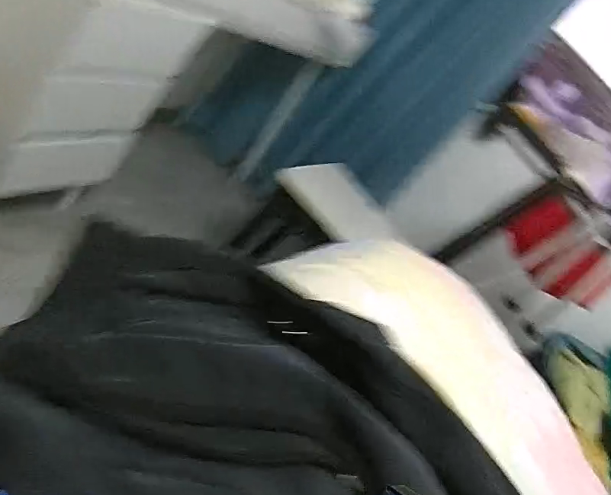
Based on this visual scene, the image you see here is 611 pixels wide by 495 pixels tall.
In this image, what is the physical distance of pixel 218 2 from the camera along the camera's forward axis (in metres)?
1.292

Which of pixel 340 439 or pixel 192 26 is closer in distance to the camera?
pixel 340 439

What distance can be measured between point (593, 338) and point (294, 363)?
1.953 meters

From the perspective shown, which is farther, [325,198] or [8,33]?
[325,198]

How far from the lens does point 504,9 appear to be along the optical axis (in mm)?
1886

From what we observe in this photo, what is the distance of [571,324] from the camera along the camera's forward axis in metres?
1.996

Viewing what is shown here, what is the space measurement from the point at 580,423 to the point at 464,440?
151.4cm

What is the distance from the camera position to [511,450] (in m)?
0.698

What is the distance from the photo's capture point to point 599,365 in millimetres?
1771

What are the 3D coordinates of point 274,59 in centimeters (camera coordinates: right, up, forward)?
(-9.7, 76.7, 223.7)

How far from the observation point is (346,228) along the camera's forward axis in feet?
4.972

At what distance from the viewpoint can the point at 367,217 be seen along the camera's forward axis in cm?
168.7

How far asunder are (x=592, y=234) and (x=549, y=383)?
22.39 inches

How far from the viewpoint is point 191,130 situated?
7.850ft

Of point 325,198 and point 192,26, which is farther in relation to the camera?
point 325,198

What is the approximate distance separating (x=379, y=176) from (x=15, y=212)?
132.5cm

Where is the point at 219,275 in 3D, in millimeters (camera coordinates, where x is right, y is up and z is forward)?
(-69, -22, 454)

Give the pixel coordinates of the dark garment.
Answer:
[160,418]
